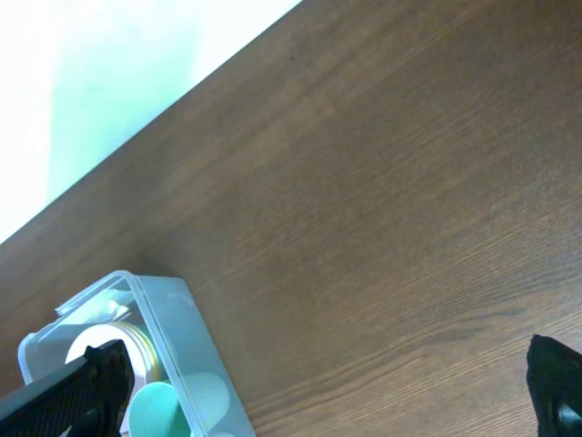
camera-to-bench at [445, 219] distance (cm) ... 38.3
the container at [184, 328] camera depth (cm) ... 45.2
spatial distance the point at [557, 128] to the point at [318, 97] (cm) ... 24.8
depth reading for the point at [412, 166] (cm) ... 40.2
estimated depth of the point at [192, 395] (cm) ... 39.5
